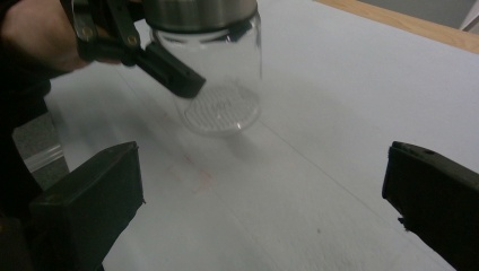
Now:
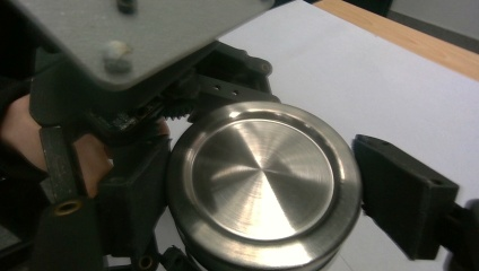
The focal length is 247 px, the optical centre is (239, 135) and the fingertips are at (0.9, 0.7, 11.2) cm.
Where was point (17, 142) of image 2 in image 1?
[18, 34]
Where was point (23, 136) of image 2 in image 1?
[24, 26]
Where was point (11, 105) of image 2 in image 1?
[8, 11]
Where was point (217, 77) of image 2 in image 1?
out of view
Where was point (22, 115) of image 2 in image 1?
[21, 11]
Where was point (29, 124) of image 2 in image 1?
[34, 12]
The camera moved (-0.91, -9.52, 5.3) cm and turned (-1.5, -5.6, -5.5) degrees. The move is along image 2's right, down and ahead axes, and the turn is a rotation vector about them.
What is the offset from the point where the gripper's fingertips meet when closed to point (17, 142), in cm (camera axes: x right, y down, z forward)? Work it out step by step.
Match in image 1: (18, 34)
Lens distortion: small
Corrected for the turn = (18, 34) rotated by (1.5, 5.6, 5.5) degrees = (66, 16)
Parallax in y = 16 - 142 = -126 px
Pixels from centre = 16 - 135 = -119 px
Depth = (focal length · move down - pixels from centre · move ahead) / parallax = (247 · (-9.52) - (-119) · 5.3) / (-126) = (-2351.44 - (-630.7)) / (-126) = -1720.74 / (-126) = 13.7 cm
Right of the camera ≈ -12.5 cm
Down from the camera ≈ 0.4 cm
From the fingertips = (right, down, depth) - fingertips = (-12.5, 0.4, 13.7) - (0.9, 0.7, 11.2) = (-13.4, -0.3, 2.5) cm
Would the fingertips close on that exact spot? no
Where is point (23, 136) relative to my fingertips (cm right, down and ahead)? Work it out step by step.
Match in image 1: (24, 26)
Lens distortion: small
Corrected for the turn = (24, 26) rotated by (1.5, 5.6, 5.5) degrees = (72, 9)
Parallax in y = 9 - 136 = -127 px
Pixels from centre = 9 - 135 = -126 px
Depth = (focal length · move down - pixels from centre · move ahead) / parallax = (247 · (-9.52) - (-126) · 5.3) / (-127) = (-2351.44 - (-667.8)) / (-127) = -1683.64 / (-127) = 13.3 cm
Right of the camera ≈ -11.8 cm
Down from the camera ≈ 0.0 cm
From the fingertips = (right, down, depth) - fingertips = (-11.8, 0.0, 13.3) - (0.9, 0.7, 11.2) = (-12.7, -0.7, 2.1) cm
Would the fingertips close on that exact spot? no
